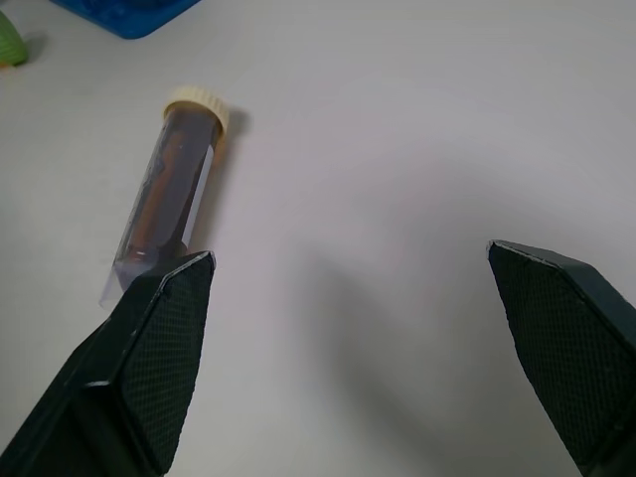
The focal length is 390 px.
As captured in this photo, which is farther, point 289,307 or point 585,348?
point 289,307

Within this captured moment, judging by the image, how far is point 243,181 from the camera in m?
0.206

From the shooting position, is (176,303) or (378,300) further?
(378,300)

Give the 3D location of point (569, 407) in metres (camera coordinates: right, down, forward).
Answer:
(0.045, 0.030, 0.068)

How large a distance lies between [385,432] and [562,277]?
8.3cm

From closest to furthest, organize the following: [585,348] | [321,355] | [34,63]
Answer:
[585,348] → [321,355] → [34,63]

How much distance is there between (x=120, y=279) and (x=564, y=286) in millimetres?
161

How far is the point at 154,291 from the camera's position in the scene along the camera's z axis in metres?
0.069

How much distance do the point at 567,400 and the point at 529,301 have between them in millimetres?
20

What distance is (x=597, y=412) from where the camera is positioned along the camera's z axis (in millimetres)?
62

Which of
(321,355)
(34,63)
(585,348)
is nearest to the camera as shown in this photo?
(585,348)

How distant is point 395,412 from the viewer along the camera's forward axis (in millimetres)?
131

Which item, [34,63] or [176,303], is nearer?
[176,303]

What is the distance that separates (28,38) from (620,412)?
0.418 m

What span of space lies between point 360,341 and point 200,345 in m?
0.077

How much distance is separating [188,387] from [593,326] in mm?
74

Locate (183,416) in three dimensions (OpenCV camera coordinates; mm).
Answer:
(-25, 35, 75)

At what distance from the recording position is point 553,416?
2.90 inches

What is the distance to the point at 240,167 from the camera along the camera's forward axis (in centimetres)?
21.2

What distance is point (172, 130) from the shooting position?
198 mm

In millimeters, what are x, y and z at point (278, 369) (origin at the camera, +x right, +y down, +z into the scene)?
(-13, 48, 144)

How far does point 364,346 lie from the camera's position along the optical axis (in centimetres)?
14.8

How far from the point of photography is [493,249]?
0.099 m
